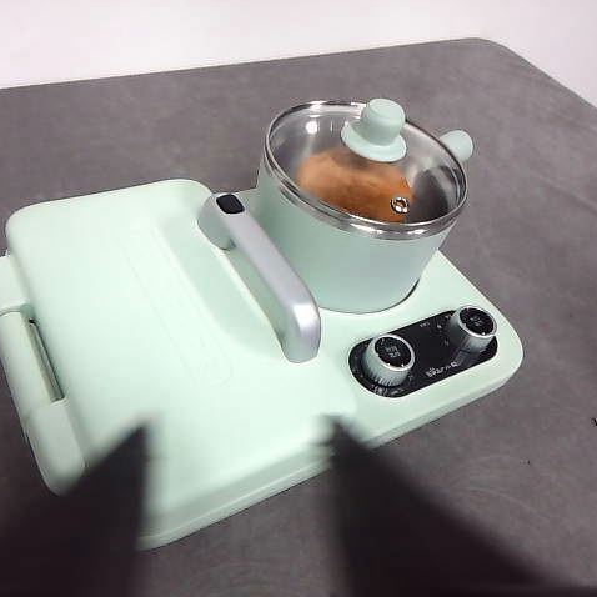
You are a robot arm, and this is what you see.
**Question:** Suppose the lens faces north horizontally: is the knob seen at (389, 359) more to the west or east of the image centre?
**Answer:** east

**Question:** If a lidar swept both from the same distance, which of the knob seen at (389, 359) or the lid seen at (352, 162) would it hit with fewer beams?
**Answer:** the knob

